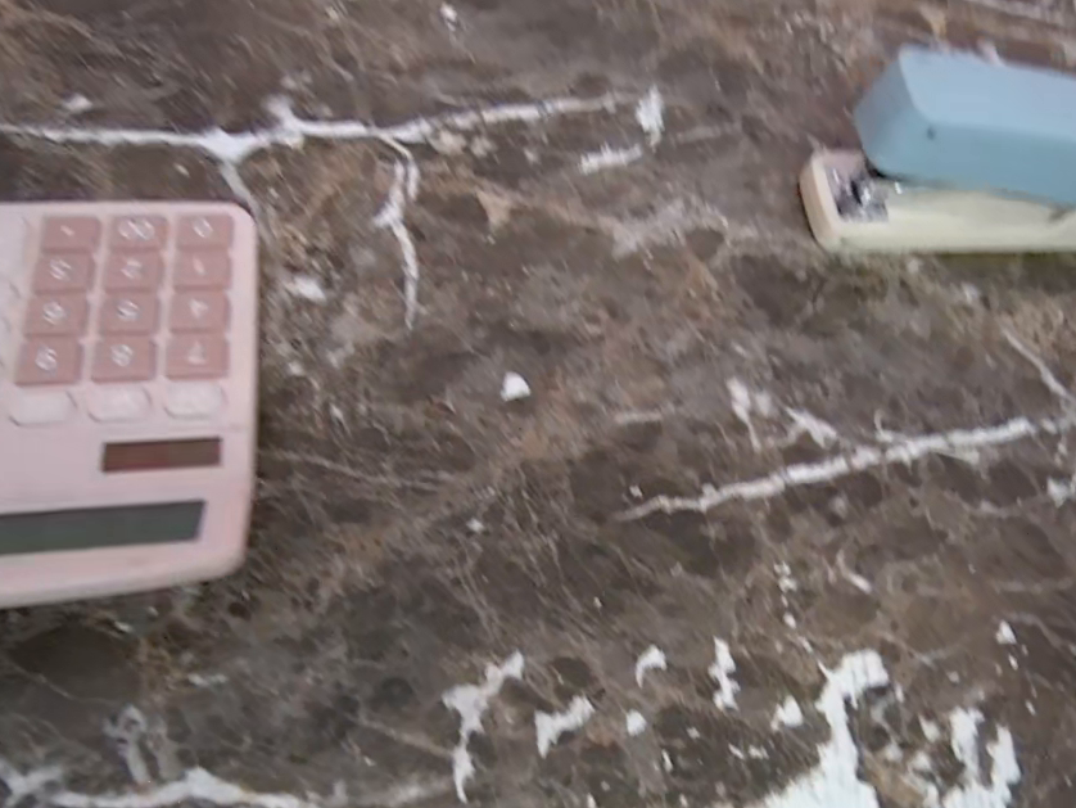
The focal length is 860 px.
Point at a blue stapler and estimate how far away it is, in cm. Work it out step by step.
Location: (1011, 159)
Endpoints: (995, 61), (995, 251)
Span in the image = 251 - 61 = 190 px
Actual span ~ 7.4 cm
Distance = focal length * actual span / span in the image = 860 * 7.4 / 190 = 33.5 cm
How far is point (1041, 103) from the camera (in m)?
0.320
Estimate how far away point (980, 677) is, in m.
0.293
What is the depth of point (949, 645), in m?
0.296
